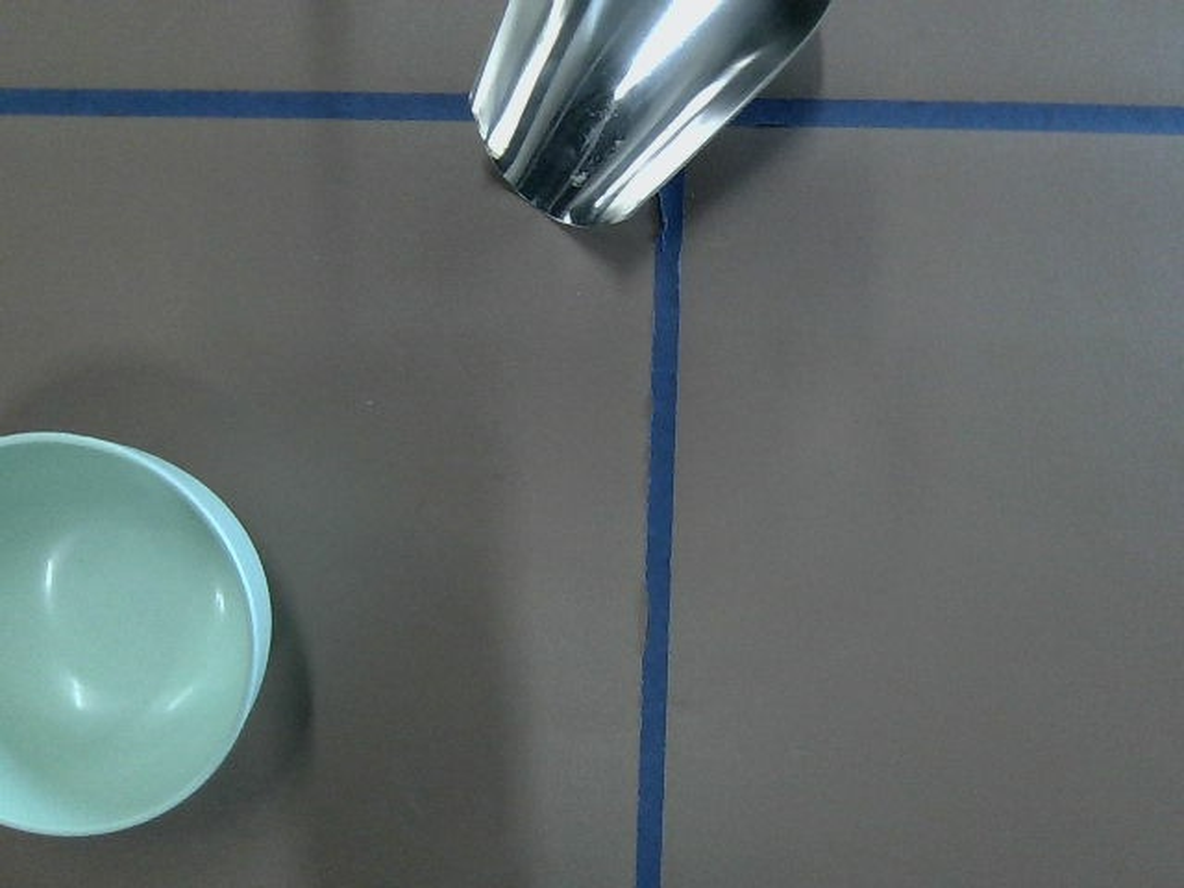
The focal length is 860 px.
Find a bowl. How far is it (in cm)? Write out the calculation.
Location: (134, 587)
Edges: (135, 450), (135, 824)
Size in the image = 824 − 450 = 374 px
Actual size ≈ 13.3 cm
Distance from the camera = focal length × actual size / size in the image = 860 × 13.3 / 374 = 30.6 cm
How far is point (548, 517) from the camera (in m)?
0.33
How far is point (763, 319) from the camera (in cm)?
31.9
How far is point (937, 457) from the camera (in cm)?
32.1
